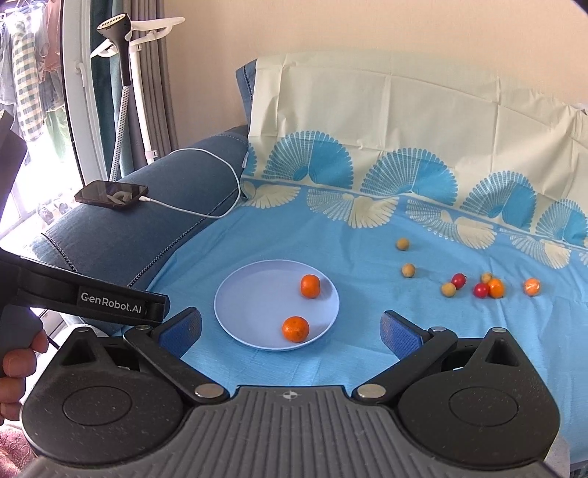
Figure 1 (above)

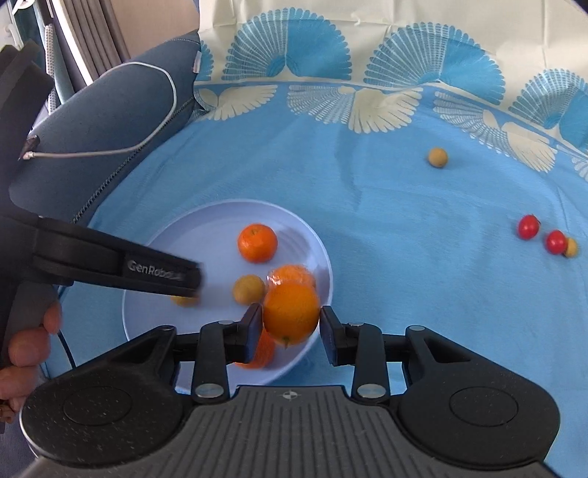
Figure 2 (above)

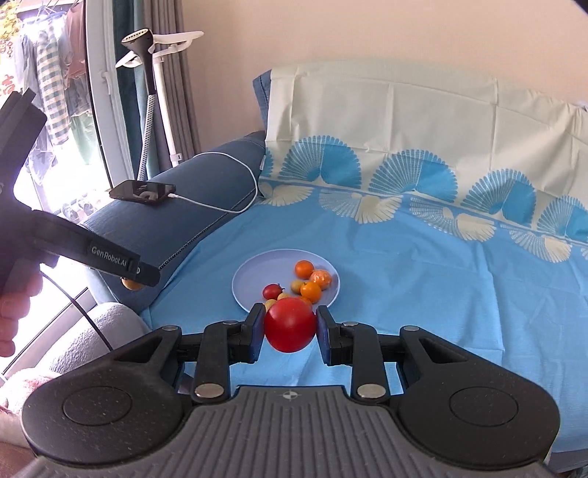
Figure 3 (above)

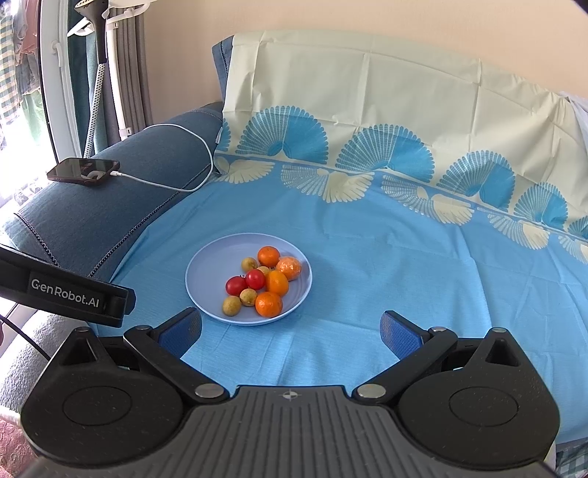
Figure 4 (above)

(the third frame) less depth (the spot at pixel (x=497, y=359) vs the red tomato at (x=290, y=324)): red tomato at (x=290, y=324)
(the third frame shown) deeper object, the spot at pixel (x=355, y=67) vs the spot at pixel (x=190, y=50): spot at pixel (x=190, y=50)
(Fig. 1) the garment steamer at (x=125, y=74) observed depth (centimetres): 64
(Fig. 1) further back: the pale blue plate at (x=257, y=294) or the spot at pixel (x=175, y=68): spot at pixel (x=175, y=68)
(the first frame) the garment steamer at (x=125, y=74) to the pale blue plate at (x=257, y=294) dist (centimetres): 82
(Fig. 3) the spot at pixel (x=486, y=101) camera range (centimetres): 56
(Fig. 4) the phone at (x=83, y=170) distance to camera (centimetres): 39
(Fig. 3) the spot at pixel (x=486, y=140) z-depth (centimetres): 61
